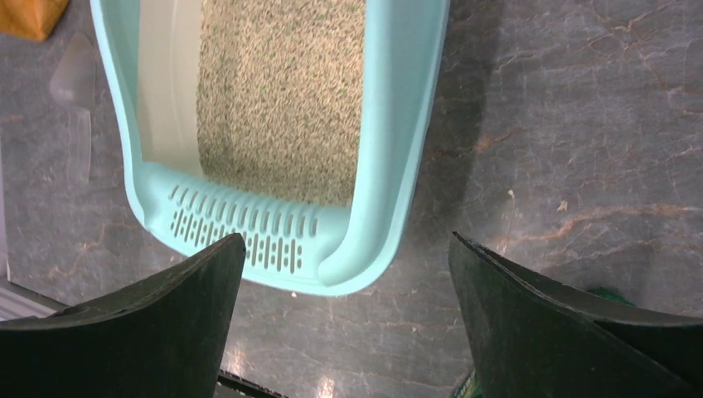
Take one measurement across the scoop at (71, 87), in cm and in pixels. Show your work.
Physical span ~ 23.5 cm
Opposite edges: (68, 180), (73, 34)
Apparent span = sqrt((73 - 68)**2 + (180 - 34)**2) = 146 px
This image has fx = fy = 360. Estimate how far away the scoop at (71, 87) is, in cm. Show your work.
Depth = focal length * physical span / apparent span = 360 * 23.5 / 146 = 57.9 cm
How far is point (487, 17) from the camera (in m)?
0.346
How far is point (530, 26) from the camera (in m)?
0.334
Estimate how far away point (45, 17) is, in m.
0.533
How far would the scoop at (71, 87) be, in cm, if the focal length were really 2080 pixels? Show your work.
Depth = focal length * physical span / apparent span = 2080 * 23.5 / 146 = 334.8 cm
